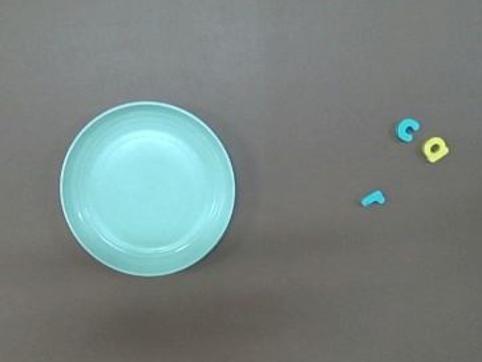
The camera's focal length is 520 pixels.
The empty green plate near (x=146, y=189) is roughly 19.8 centimeters across.
